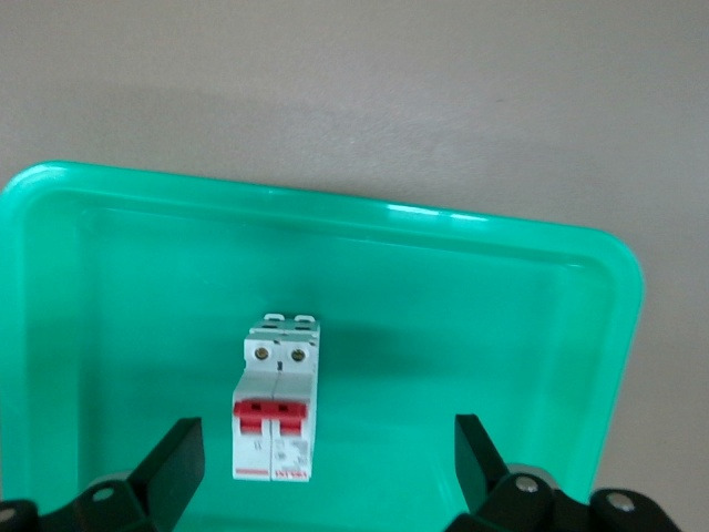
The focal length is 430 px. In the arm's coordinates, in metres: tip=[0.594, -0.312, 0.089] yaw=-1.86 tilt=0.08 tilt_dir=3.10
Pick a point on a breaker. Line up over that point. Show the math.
Breaker: at (277, 412)
Where the gripper would land: (334, 341)
Offset right in the picture ≈ -0.023 m
Offset up in the picture ≈ -0.005 m
Picture right, in the arm's axes = (cos(yaw), sin(yaw)) = (cos(-1.86), sin(-1.86)) = (-0.285, -0.958)
Picture up, in the arm's axes = (-sin(yaw), cos(yaw)) = (0.958, -0.285)
Move = offset right × picture right + offset up × picture up = -0.023 × (-0.285, -0.958) + (-0.005) × (0.958, -0.285) = (0.002, 0.023) m
Target = tip + move = (0.594, -0.312) + (0.002, 0.023) = (0.596, -0.289) m
Length of the move = √(0.002² + 0.023²) = 0.023 m
Already lined up (within 0.02 m)? 0.023 ≥ 0.02, so no
